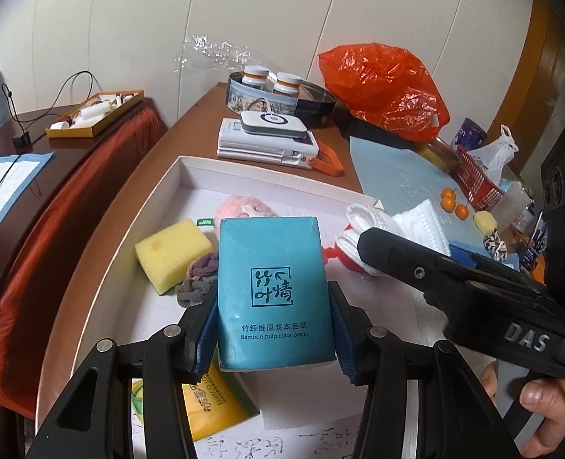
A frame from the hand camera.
1. Check whether the distance from the camera to point [356, 185] exceeds 500 mm. Write 1 for yes and 0 for no.
0
2. Which one is closer up, point [287, 151] or point [294, 258]?
Point [294, 258], I think.
3. Please tell me the depth of point [352, 270] as seen from the camera. (in millimeters)
Looks like 245 mm.
4. Give the depth of point [458, 113] relative to the camera. (in millimeters)
623 mm from the camera.
5. depth of point [222, 297]
(in millimeters)
The depth is 95 mm.
6. What's the distance from my viewpoint to point [100, 145] in millimeters?
Roughly 417 mm.
7. For the log: distance between point [458, 113] and point [356, 185] in millimeters?
I'd say 690 mm.
